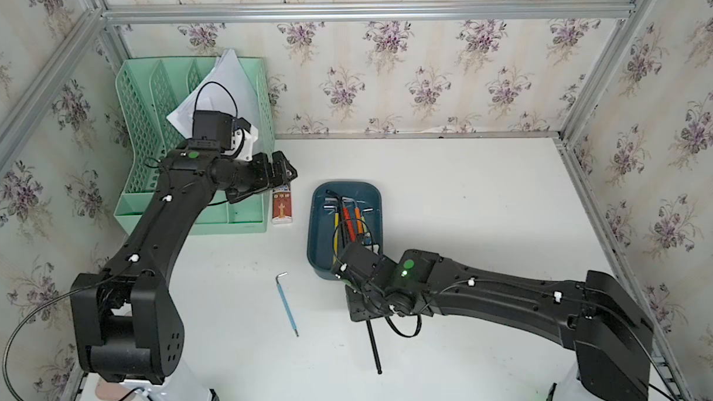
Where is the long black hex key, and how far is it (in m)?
(342, 233), 1.014 m
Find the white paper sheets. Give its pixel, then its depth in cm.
(228, 87), 76.1 cm
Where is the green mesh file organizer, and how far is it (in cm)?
(149, 88), 97.5 cm
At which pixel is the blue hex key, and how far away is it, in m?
(282, 298), 0.924 m
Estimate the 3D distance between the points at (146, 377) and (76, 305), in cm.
10.7
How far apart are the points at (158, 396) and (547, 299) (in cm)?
48.1
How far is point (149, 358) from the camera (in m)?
0.461
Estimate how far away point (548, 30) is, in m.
1.041
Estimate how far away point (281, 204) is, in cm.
105.9
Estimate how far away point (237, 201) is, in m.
0.789
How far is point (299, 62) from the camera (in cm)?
109.9
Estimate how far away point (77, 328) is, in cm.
45.2
